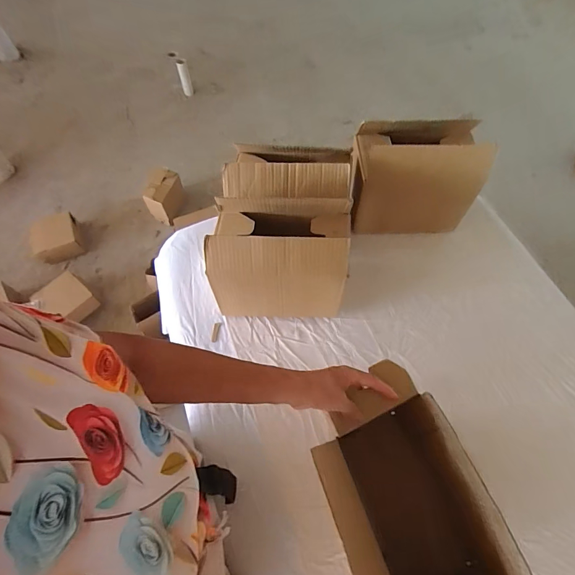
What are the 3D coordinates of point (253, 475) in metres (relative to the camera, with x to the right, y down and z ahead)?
(-0.056, 0.313, 0.600)

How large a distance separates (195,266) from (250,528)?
49.5cm

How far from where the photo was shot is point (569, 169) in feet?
5.911

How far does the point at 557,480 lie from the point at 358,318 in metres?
0.410

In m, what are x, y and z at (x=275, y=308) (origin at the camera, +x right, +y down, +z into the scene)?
(-0.023, 0.041, 0.690)

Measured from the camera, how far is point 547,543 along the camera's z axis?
546 millimetres

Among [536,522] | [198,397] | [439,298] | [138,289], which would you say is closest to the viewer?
[198,397]

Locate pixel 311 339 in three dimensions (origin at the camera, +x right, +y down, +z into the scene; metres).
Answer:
(0.047, 0.101, 0.703)

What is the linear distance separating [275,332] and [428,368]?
29.6 cm

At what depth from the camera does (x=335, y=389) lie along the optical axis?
1.429 feet

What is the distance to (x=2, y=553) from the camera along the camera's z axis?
0.159 metres

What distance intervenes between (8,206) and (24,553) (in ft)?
7.015

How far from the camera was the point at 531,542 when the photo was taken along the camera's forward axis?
54.4cm

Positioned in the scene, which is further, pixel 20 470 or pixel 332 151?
pixel 332 151

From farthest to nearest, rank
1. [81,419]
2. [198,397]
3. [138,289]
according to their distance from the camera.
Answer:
[138,289]
[198,397]
[81,419]

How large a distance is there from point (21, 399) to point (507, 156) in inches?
83.70

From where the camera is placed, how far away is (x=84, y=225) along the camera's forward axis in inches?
63.82

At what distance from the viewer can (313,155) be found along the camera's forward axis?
70.8cm

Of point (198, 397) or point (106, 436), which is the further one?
point (198, 397)

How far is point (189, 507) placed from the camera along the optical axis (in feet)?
0.958

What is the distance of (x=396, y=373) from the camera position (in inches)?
19.02

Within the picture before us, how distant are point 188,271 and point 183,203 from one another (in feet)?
3.241
